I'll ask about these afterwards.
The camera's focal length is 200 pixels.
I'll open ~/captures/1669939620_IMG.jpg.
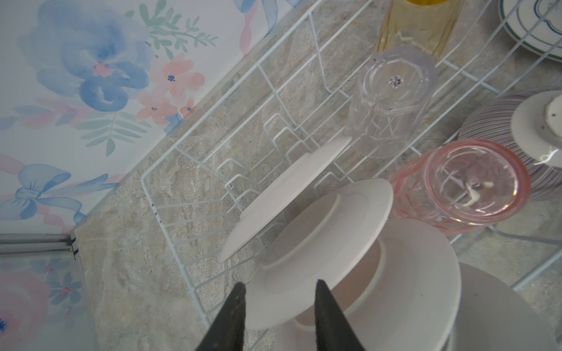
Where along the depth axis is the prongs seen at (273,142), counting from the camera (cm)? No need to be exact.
33
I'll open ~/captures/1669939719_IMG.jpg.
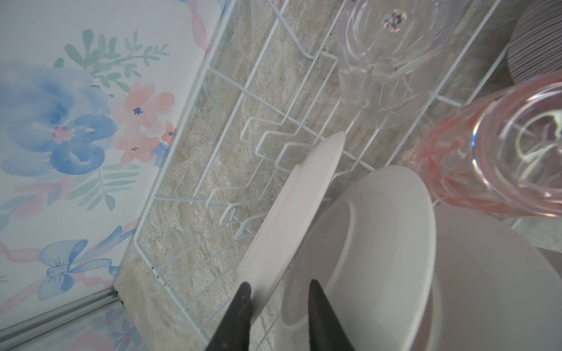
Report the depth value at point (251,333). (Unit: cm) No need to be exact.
29
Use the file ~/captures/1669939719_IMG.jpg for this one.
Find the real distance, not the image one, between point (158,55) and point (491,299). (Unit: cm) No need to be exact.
43
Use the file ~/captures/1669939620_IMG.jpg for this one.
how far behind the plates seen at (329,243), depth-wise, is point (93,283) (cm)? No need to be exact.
25
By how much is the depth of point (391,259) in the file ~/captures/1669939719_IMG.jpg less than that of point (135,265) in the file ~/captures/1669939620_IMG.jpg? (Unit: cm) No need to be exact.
28
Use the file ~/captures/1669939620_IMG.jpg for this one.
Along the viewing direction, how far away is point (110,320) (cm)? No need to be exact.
36
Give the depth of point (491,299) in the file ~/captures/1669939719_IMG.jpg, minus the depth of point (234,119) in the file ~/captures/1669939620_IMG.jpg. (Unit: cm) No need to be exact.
-29
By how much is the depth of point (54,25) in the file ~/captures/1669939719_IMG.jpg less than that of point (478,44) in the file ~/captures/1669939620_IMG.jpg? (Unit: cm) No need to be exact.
5
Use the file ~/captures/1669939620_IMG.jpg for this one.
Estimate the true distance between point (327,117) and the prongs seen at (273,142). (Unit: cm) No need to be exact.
10
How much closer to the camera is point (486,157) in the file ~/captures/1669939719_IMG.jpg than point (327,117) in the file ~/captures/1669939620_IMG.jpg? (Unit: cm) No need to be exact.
22
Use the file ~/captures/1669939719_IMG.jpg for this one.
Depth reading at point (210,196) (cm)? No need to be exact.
30
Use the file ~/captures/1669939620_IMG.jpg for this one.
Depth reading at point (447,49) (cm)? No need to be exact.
28
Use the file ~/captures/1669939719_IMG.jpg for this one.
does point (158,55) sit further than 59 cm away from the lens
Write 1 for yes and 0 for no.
0
